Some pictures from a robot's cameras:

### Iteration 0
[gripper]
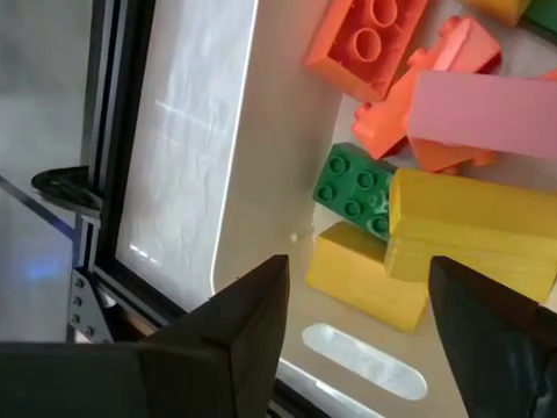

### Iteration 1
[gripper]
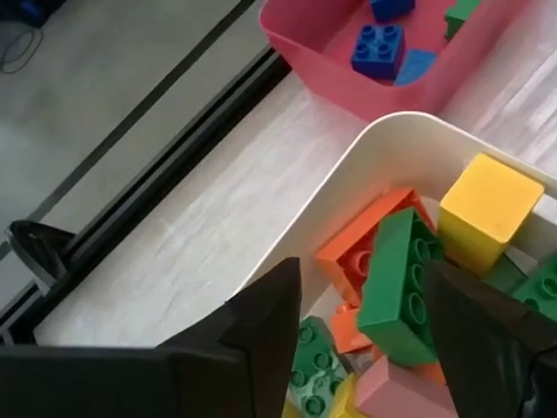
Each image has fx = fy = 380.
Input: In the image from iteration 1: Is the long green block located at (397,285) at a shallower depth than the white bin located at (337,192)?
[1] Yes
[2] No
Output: 1
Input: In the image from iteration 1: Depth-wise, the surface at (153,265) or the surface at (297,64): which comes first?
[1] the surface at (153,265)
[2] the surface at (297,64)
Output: 2
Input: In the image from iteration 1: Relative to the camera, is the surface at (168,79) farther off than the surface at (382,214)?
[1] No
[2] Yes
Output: 2
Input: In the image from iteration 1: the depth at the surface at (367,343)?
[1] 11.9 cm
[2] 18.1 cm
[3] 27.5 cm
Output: 2
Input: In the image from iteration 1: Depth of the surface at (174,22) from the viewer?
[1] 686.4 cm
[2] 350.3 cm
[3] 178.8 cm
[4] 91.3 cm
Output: 3
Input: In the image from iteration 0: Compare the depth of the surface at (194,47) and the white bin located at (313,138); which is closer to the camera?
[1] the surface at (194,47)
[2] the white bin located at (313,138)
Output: 2
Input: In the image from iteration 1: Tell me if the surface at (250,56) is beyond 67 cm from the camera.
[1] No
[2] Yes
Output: 2
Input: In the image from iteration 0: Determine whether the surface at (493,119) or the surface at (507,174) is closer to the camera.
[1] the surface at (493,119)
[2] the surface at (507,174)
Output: 1
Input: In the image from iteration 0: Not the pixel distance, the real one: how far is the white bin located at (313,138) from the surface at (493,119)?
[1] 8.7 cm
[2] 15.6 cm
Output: 1
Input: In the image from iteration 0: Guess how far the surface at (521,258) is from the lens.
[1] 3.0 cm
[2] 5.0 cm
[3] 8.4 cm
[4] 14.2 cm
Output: 4
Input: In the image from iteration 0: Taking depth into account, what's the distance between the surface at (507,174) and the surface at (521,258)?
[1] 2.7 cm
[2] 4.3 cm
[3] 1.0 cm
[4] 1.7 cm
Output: 2
